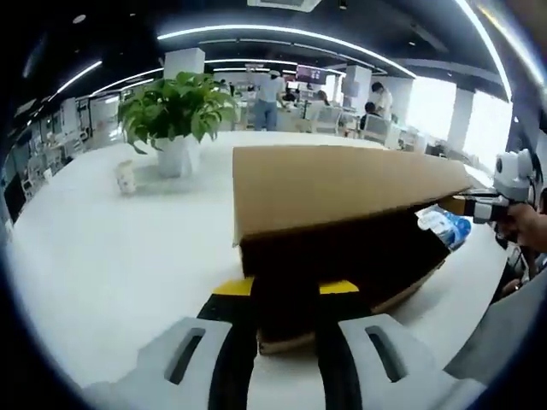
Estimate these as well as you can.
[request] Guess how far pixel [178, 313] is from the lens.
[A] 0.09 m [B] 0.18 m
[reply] B
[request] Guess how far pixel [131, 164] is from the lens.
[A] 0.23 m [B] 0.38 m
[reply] B
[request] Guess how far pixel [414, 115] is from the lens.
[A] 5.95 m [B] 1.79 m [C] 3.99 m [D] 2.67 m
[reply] C
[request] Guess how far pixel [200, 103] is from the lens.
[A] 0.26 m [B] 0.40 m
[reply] B
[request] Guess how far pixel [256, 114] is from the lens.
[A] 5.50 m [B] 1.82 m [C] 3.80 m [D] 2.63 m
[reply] D
